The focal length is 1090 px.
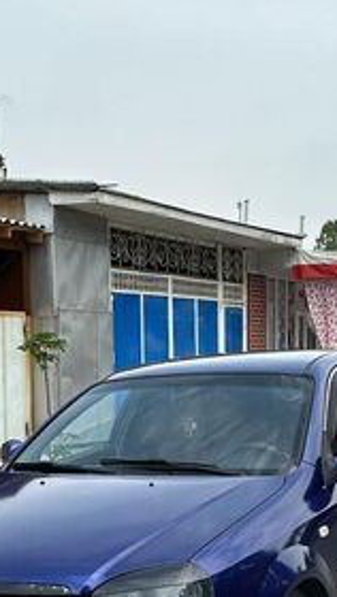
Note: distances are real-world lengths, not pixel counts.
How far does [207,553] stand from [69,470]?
1.25m

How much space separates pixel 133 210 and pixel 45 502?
11.9m

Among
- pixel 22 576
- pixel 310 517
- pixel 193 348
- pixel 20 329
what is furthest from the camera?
pixel 193 348

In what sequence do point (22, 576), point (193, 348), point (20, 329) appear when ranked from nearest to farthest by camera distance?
point (22, 576) → point (20, 329) → point (193, 348)

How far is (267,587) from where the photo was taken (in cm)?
355

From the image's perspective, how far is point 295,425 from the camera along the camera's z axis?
179 inches

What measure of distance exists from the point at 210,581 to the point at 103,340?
43.0ft

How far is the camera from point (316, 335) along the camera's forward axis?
22.6 meters

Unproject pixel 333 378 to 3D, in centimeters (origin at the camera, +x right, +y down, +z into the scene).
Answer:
(75, 37, 498)

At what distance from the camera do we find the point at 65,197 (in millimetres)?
15030

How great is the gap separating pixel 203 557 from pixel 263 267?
62.2 feet

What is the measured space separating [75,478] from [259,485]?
79 centimetres

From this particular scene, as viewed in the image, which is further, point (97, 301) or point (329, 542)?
point (97, 301)

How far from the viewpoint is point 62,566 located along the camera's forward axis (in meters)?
3.38

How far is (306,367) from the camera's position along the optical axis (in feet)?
16.4

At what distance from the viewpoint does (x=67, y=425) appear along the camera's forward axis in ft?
16.7

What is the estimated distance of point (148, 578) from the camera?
332cm

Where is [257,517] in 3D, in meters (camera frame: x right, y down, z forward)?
(0.31, 0.76, 3.75)

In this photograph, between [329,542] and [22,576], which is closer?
[22,576]

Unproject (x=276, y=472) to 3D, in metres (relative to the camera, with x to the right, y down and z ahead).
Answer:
(0.42, 0.67, 4.20)

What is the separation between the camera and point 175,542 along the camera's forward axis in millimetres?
3476

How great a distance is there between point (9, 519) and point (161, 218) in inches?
517

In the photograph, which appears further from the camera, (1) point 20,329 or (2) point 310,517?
(1) point 20,329
